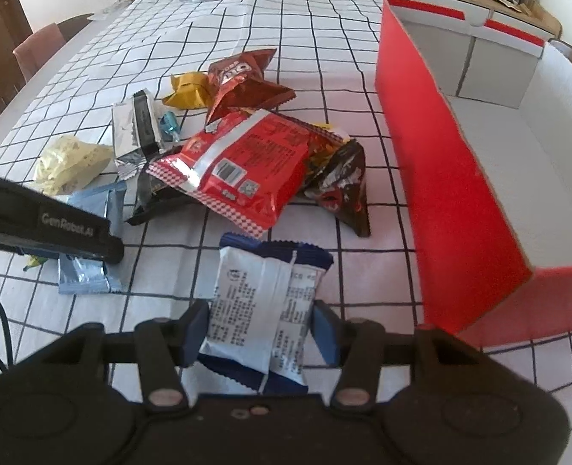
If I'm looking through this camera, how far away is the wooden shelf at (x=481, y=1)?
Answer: 22.1in.
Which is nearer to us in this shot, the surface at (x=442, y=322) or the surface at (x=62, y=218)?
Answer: The surface at (x=62, y=218).
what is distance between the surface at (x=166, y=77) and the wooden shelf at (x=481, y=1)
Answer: 33.1in.
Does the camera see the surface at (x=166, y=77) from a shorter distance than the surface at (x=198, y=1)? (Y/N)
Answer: Y.
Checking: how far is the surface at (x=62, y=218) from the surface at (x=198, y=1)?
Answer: 26.4in.
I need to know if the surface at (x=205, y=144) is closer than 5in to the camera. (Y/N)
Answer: N.
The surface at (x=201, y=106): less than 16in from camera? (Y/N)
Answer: Y.
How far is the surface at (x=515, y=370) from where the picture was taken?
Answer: 6.1in.
